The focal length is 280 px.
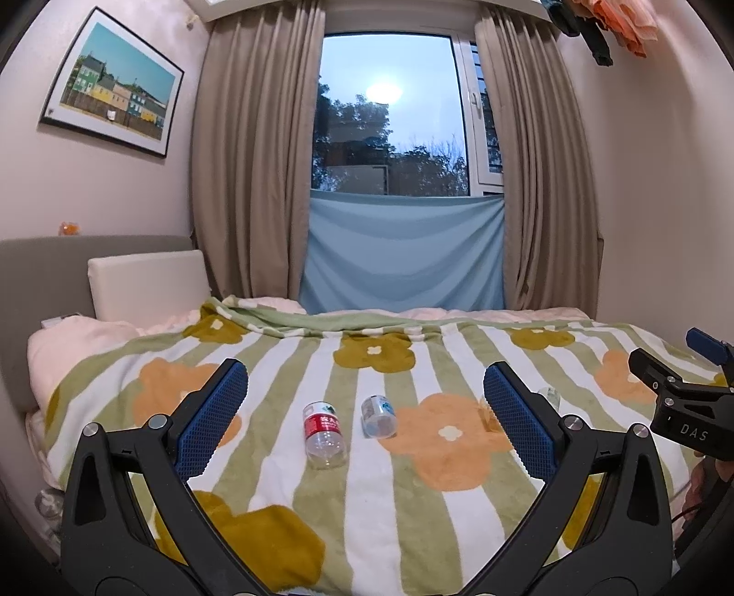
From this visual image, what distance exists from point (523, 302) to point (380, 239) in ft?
2.57

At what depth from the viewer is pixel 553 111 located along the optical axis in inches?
42.84

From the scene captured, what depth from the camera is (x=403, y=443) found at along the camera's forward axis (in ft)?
1.44

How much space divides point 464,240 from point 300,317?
90.5cm

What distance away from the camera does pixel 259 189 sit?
1.11 m

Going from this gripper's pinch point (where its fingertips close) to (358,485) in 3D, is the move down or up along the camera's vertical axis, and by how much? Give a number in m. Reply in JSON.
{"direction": "down", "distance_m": 0.256}

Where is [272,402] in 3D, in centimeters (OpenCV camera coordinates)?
(-19.7, 25.5, 54.4)

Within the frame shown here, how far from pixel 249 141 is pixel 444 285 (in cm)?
118.9

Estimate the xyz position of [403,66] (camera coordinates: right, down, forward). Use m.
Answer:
(0.222, -1.251, 1.277)

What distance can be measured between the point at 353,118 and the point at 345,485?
1.54m

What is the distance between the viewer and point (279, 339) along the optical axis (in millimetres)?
876

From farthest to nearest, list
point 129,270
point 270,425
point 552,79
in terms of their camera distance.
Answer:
point 552,79
point 129,270
point 270,425

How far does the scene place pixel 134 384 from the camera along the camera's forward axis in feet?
1.28

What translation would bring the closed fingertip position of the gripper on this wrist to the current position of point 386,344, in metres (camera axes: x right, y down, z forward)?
(0.063, 0.153, 0.721)

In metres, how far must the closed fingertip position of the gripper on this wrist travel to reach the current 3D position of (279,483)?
0.33

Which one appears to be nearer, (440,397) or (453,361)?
(440,397)

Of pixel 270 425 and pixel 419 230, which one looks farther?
pixel 419 230

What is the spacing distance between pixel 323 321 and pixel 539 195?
3.717ft

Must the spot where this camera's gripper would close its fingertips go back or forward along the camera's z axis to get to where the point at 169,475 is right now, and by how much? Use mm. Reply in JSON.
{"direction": "back", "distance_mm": 87}

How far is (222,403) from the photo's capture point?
0.276 ft

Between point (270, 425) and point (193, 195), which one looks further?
point (193, 195)

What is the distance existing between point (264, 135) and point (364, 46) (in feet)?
2.90

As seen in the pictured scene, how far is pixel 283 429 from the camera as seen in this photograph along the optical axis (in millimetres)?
464

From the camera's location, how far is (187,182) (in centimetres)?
114.8

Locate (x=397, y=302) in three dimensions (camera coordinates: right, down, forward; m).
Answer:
(0.161, 0.099, 1.419)

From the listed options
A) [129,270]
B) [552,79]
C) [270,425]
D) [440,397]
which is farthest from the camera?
[552,79]

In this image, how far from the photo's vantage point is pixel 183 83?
0.93 metres
